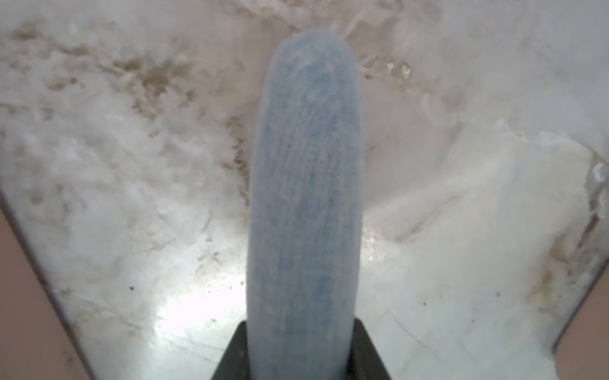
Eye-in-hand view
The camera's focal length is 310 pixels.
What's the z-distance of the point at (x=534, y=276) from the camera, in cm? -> 14.3
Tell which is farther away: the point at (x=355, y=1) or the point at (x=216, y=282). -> point at (x=216, y=282)
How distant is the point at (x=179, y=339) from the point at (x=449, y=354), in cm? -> 12.3
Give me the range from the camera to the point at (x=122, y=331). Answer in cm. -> 13.2
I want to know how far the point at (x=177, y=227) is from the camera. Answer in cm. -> 11.9
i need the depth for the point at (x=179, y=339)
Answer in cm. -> 13.6
